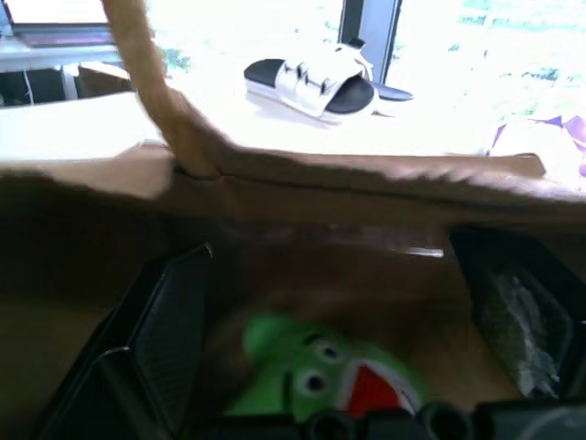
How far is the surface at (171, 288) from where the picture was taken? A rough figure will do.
8 cm
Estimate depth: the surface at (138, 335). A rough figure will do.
6 cm
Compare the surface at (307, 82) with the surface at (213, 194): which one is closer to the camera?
the surface at (213, 194)
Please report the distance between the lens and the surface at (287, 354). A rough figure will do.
13 cm
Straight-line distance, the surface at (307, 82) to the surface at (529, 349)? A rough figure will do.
42 cm
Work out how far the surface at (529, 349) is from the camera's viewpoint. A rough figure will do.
7 cm
